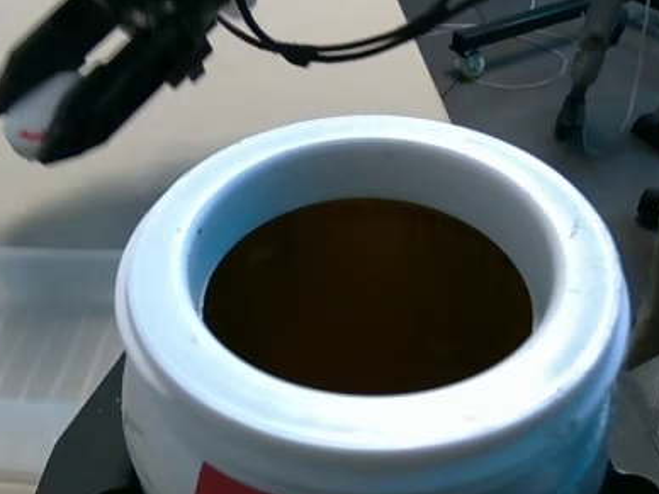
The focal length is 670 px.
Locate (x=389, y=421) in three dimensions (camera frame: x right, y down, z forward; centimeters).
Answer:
(0.6, 1.7, 6.4)

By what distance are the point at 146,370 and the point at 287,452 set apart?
1.9cm

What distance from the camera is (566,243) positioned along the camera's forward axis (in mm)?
82

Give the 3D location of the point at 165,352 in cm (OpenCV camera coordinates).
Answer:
(-1.7, 1.1, 7.0)

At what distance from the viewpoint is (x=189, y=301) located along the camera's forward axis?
0.08 metres

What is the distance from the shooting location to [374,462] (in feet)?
0.20

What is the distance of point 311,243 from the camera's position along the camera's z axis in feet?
0.34

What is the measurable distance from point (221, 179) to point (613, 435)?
0.203 ft

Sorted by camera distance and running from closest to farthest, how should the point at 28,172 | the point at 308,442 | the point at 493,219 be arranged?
the point at 308,442 < the point at 493,219 < the point at 28,172

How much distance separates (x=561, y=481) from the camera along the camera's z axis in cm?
7.3

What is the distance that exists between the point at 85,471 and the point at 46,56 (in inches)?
11.14

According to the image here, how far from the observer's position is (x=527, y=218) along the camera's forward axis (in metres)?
0.09

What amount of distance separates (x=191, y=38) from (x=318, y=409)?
0.944 feet

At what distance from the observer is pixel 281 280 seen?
104 mm

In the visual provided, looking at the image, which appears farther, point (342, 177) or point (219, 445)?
point (342, 177)

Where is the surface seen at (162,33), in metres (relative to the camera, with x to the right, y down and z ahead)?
(-0.077, -0.098, 0.314)

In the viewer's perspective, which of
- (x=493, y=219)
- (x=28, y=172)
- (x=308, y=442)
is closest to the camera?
(x=308, y=442)

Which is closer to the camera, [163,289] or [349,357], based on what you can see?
[163,289]

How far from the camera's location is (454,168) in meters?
0.09

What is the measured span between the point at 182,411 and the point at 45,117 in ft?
0.93

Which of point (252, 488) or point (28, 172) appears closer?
point (252, 488)

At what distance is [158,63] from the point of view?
0.32 m
